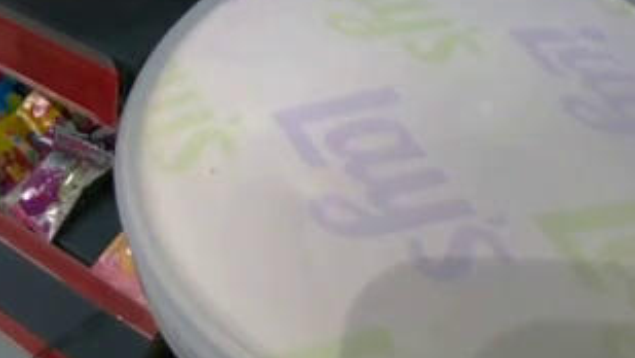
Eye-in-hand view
[request] From the camera's point of view, is the surface at 1,128 or the surface at 52,60 farther away? Tell me briefly.
[reply] That would be the surface at 1,128.
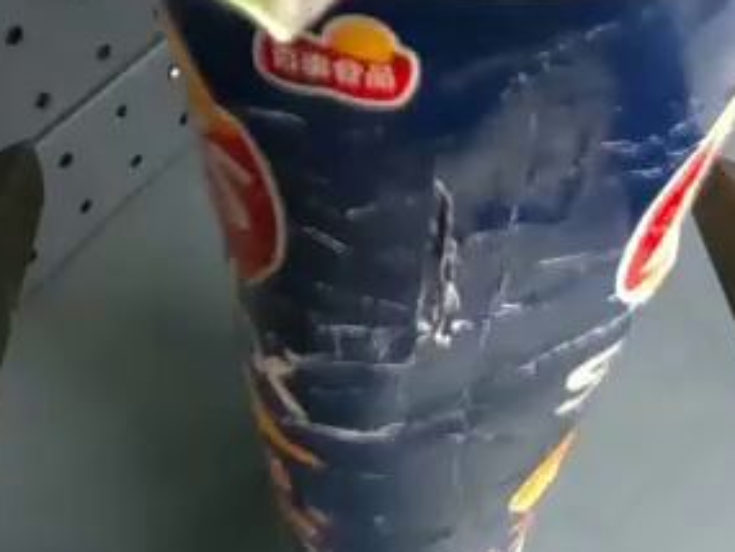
[request] From the camera's point of view, is the surface at 591,542 or the surface at 398,504 farther away? Tell me briefly.
[reply] That would be the surface at 591,542.
